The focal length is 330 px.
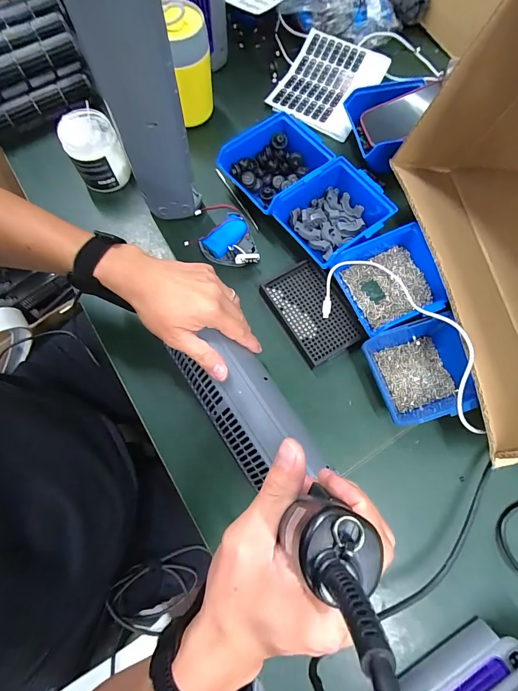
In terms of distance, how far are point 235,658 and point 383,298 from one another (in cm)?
41.2

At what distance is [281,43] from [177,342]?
2.133 feet

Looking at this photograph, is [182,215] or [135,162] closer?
[135,162]

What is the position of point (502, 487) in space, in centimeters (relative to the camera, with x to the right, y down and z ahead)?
(30.0, 17.4, 40.9)

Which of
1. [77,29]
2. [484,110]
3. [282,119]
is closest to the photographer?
[77,29]

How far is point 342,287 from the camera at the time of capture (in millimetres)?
452

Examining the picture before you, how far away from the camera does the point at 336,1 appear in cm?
59.0

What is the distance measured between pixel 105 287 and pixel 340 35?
0.655m

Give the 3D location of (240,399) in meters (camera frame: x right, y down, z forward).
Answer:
(-0.019, 0.057, 0.349)

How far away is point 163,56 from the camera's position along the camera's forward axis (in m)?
0.323

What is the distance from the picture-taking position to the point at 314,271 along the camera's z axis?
475 millimetres

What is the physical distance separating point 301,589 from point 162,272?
29.4 centimetres

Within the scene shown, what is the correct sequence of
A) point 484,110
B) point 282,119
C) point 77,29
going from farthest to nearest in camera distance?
1. point 282,119
2. point 484,110
3. point 77,29

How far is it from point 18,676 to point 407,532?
15.44 inches

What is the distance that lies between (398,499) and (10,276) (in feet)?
4.130

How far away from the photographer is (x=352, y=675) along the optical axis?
1.435 feet

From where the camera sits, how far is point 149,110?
0.377m

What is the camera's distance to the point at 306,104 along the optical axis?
0.591 meters

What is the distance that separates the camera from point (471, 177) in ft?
1.585

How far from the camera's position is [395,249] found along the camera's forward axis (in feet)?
1.556

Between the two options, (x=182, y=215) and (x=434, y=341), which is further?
(x=182, y=215)

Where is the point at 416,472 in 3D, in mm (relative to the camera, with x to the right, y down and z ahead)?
(198, 160, 419)
